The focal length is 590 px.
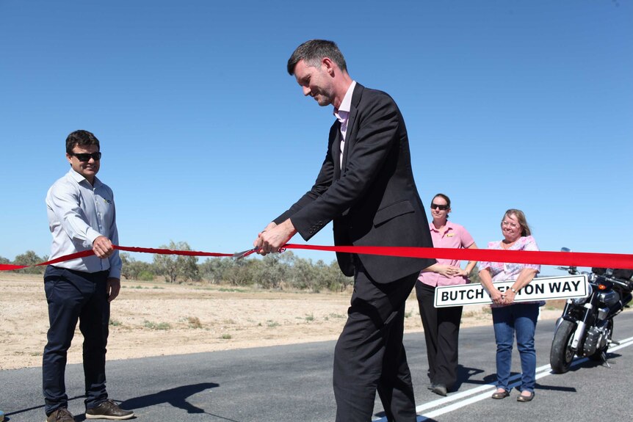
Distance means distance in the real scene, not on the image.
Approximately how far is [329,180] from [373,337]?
1.11 m

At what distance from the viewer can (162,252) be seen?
415 cm

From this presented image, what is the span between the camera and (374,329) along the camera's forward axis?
10.1 ft

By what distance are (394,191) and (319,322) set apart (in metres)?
19.3

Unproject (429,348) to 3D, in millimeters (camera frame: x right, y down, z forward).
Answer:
(1304, 1597, 6797)

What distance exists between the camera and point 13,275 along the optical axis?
5081 cm

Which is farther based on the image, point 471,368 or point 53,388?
point 471,368

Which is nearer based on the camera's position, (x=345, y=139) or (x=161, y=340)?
(x=345, y=139)

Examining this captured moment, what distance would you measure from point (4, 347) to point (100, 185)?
8.47 metres

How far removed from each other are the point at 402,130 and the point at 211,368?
18.1 feet

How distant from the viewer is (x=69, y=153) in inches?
189

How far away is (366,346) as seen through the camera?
10.1ft

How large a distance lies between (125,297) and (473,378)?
2554 cm

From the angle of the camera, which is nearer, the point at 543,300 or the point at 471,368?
the point at 543,300

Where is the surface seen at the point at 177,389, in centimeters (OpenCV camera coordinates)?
(-148, 189, 623)

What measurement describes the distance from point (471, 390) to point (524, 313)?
108 cm

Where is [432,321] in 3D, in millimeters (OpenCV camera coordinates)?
(1356, 1283, 6848)

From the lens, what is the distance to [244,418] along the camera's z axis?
4.96m

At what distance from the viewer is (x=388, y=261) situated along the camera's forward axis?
9.90 feet

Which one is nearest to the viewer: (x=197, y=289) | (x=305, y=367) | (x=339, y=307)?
(x=305, y=367)

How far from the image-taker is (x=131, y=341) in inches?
521

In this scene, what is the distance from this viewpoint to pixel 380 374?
3.16 metres

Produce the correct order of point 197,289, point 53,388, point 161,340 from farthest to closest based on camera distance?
1. point 197,289
2. point 161,340
3. point 53,388
